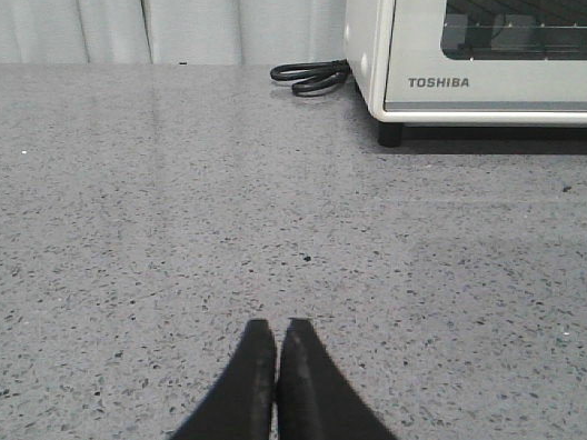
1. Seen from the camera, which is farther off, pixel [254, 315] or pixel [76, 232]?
Pixel [76, 232]
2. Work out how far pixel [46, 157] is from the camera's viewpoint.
38.9 cm
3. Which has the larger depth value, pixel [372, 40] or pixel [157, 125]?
Pixel [157, 125]
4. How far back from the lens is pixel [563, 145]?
41.7 cm
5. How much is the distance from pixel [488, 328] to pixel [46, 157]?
31.5 cm
